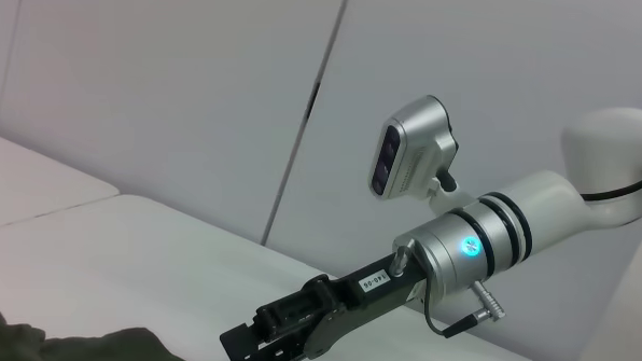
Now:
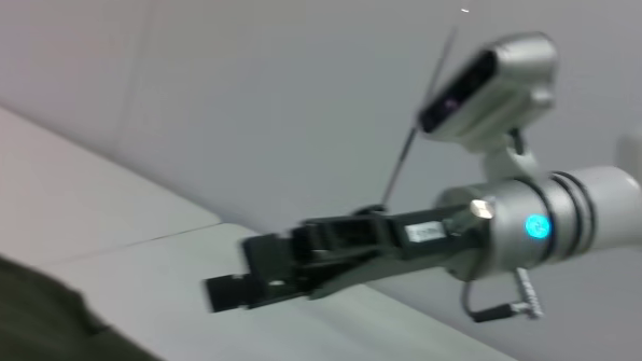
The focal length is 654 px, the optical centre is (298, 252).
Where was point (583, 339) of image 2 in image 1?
[494, 290]
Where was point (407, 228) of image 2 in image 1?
moved
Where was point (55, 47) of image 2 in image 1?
out of view
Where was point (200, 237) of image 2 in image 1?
[96, 210]
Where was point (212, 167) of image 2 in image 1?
[107, 134]
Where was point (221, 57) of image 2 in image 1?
[106, 13]
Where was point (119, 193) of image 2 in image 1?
[1, 167]
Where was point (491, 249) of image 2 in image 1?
moved
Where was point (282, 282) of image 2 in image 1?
moved
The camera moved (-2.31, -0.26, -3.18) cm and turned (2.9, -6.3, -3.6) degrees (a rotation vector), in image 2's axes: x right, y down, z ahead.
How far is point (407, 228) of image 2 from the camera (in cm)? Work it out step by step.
In image 1: it moved, so can't triangulate
Estimated depth ≈ 40.9 cm
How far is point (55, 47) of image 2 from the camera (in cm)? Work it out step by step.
In image 1: out of view, so can't triangulate
Estimated depth ≈ 92.0 cm
